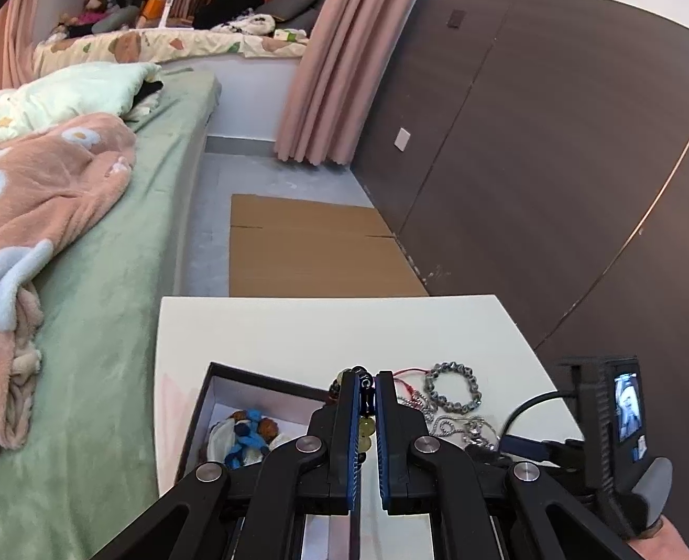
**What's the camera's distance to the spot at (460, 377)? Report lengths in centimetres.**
I'd say 31.9 cm.

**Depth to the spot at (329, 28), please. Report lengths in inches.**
Maybe 43.3 in.

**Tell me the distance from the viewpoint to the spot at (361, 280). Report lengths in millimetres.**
It's about 1099 mm away.

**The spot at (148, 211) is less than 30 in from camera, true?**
Yes.

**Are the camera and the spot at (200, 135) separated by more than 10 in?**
Yes.

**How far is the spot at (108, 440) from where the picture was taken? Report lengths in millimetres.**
Looks like 172 mm.

